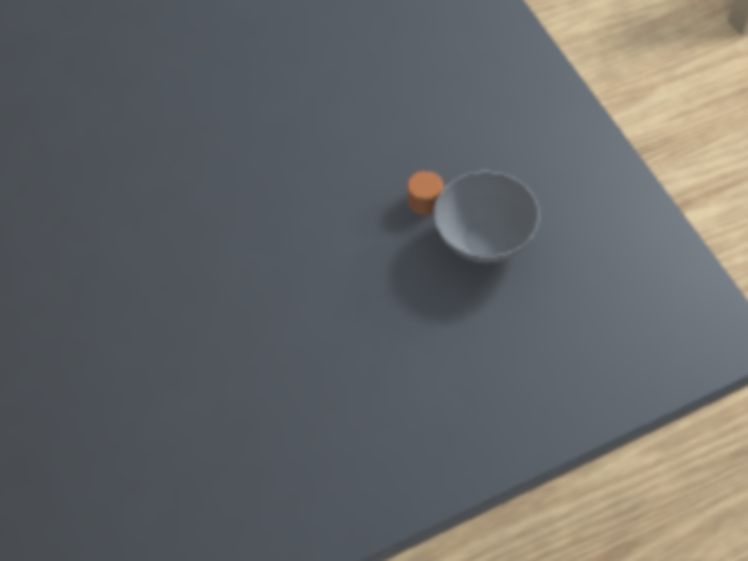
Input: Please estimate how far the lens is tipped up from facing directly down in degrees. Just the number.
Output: 31
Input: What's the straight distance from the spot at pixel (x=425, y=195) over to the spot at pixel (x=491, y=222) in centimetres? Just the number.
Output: 7.3
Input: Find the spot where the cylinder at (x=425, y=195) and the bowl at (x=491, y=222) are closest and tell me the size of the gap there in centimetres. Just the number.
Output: 1.2
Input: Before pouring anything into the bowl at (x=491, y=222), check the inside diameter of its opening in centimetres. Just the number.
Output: 9.8
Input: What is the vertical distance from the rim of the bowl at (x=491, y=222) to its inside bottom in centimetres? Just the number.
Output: 4.4
